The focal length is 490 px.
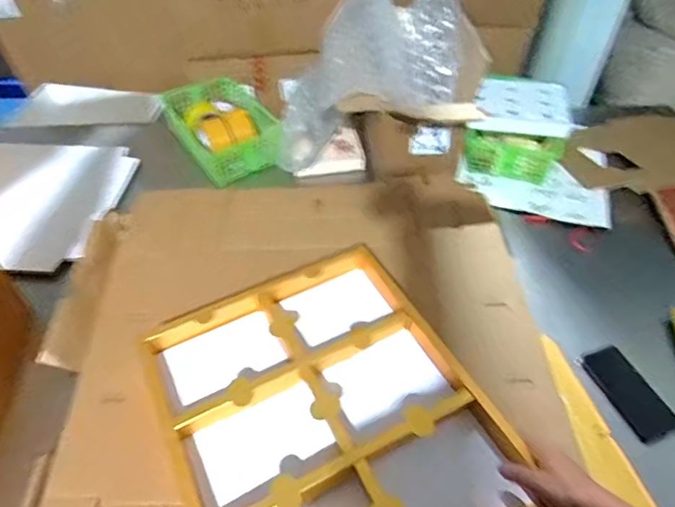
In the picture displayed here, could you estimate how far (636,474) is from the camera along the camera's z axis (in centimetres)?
72.1

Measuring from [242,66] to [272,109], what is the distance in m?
0.137

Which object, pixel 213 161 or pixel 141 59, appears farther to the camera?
pixel 141 59

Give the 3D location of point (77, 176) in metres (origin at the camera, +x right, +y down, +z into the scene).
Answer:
(-0.653, -0.194, 1.219)

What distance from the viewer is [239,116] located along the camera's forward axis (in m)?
1.156

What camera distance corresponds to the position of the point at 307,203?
38.77 inches

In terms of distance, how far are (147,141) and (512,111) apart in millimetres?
898

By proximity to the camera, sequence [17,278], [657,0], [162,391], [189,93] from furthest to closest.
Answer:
1. [657,0]
2. [189,93]
3. [17,278]
4. [162,391]

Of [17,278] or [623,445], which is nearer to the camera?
[623,445]

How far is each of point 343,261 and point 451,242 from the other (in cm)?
24.8

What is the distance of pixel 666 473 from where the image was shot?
72.3cm

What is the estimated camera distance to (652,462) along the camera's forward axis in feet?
2.412

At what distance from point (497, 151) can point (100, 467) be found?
3.337ft

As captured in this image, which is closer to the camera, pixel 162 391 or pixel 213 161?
pixel 162 391

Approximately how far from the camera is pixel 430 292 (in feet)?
2.750

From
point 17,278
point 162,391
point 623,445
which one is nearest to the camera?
point 162,391

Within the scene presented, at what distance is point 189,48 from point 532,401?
3.786 feet

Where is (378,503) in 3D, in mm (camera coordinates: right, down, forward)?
(46, 279, 545)

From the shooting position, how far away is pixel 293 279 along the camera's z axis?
774 millimetres

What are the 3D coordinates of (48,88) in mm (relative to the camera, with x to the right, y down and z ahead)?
(-931, -533, 1564)

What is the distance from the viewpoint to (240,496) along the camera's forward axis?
581 mm

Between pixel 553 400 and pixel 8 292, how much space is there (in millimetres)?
893

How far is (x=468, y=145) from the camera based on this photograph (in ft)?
3.860
